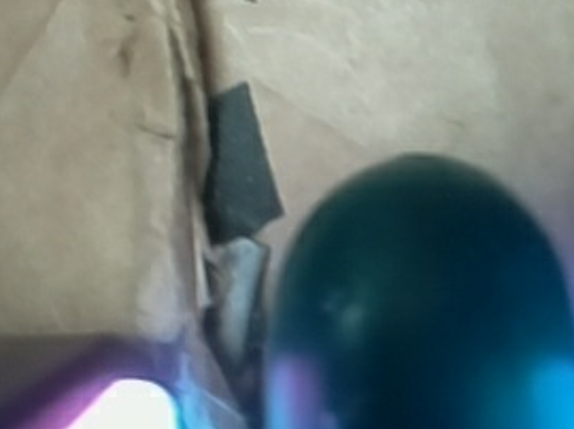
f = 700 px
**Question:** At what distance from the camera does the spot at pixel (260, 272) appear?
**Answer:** The depth is 0.072 meters.

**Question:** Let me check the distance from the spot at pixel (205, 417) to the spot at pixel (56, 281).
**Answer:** Looks like 0.021 meters.

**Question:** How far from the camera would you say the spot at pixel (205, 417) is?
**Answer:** Depth: 0.073 meters.

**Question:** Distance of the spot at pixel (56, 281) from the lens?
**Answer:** That's 0.077 meters.

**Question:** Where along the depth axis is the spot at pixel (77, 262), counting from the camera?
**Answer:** 0.076 meters or so.

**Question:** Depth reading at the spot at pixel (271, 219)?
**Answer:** Close to 0.072 meters.

